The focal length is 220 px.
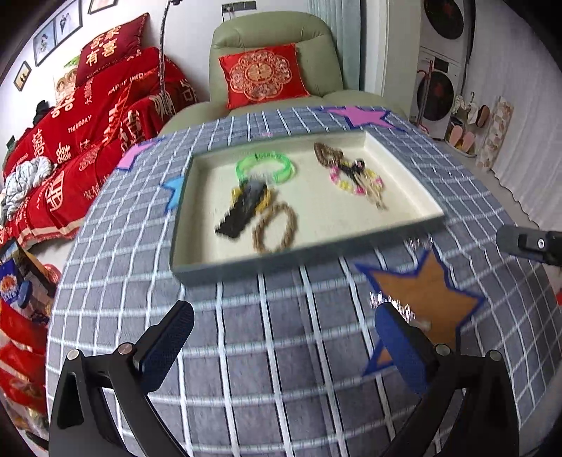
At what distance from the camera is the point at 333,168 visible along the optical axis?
0.285 meters

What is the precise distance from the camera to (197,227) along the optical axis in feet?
0.775

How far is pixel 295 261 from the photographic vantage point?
18.8 centimetres

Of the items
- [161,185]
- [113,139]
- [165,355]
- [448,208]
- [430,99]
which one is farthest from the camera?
[430,99]

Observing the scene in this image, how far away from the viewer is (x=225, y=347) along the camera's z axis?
0.156 metres

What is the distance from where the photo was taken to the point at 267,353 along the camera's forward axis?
153 mm

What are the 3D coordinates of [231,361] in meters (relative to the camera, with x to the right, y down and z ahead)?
(-0.041, 0.096, 0.149)

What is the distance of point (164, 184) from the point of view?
0.311 meters

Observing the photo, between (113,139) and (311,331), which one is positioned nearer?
(311,331)

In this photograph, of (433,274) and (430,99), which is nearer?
(433,274)

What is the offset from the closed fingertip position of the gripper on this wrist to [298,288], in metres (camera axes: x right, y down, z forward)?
(0.013, 0.007, 0.056)

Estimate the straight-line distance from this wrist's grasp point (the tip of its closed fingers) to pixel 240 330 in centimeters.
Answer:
6.3

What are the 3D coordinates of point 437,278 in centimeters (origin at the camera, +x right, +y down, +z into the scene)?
(15.9, 3.9, 18.0)

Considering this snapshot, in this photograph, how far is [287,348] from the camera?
15.5cm

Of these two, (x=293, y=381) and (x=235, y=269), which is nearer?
(x=293, y=381)

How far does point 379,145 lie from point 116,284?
41.3 cm

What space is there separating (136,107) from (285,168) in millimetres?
879

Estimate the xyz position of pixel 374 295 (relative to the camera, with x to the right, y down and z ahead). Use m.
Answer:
(0.081, 0.049, 0.177)

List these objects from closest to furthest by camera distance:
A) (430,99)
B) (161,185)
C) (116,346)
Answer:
(116,346) → (161,185) → (430,99)

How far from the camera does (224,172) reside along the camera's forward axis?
30.6cm

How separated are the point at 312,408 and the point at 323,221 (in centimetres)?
18.1

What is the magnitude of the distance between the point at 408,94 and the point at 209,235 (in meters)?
1.463

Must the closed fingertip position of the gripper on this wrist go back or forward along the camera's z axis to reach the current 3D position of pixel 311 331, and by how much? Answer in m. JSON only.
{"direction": "forward", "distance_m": 0.032}

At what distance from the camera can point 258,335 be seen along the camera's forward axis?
0.162 metres

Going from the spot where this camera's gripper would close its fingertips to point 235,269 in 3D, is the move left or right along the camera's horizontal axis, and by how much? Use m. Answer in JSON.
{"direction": "left", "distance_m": 0.040}

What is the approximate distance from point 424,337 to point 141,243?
11.51 inches

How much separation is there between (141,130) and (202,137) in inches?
23.90
